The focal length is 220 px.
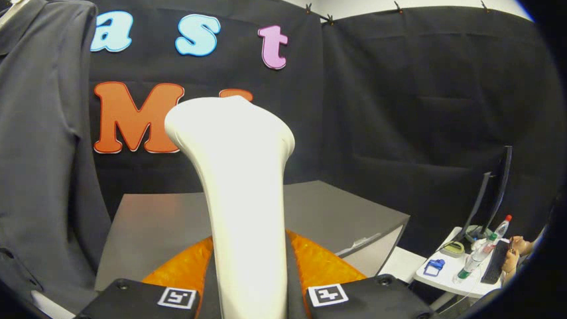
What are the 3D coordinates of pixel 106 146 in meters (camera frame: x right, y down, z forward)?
(-0.694, -0.048, 0.650)

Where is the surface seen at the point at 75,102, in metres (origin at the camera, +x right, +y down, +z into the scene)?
(-0.242, -0.073, 0.158)

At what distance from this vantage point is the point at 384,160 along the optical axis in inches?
43.76

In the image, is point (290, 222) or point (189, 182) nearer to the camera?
point (290, 222)

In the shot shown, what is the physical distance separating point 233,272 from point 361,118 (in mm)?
1248

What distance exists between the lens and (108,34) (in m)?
0.531

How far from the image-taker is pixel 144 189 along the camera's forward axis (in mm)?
784

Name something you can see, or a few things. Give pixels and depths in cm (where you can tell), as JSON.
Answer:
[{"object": "white garment steamer", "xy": [238, 197], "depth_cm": 10.6}, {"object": "pale form", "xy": [13, 7]}, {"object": "grey table", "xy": [341, 217], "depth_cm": 37.6}, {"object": "dark grey button-front garment", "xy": [24, 156]}, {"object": "small white table", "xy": [446, 282]}, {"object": "dark monitor", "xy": [493, 190]}]

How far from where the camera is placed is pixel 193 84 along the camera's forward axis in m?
0.831

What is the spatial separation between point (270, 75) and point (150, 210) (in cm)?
97.4

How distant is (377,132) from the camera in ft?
3.709

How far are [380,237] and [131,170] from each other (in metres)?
0.891

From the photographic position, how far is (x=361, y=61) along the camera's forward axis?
1.154 meters

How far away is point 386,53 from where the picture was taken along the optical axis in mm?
1026

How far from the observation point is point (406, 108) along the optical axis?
1000 mm

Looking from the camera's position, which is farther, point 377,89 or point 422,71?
point 377,89

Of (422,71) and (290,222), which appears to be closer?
(290,222)

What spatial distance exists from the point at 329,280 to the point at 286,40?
1324 millimetres
